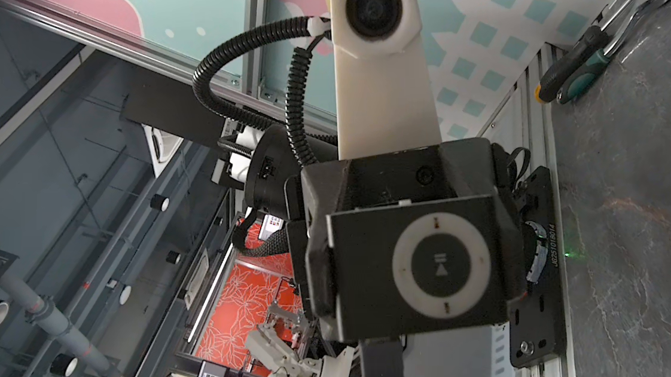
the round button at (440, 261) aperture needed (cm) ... 1.3
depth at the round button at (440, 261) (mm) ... 90
